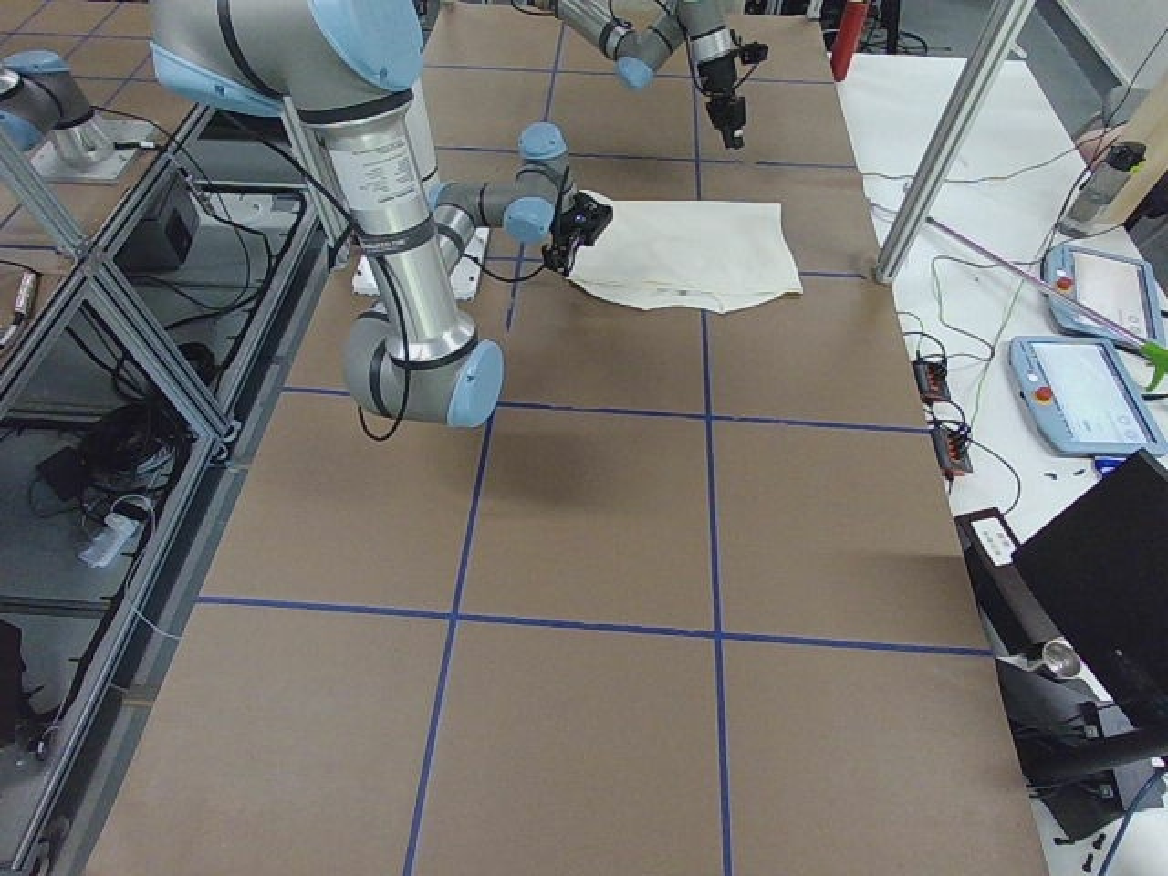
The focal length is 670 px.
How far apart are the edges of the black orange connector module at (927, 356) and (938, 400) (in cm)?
9.3
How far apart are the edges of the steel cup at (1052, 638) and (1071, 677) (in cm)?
6.7
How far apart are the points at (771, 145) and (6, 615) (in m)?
2.34
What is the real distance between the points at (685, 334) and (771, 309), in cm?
19.9
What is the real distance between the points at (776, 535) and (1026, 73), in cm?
199.6
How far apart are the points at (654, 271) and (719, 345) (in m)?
0.24
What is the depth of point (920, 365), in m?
1.39
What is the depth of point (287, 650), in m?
0.99
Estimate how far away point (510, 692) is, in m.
0.96
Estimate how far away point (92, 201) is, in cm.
163.6
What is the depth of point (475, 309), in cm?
139.6
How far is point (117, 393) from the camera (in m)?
2.17
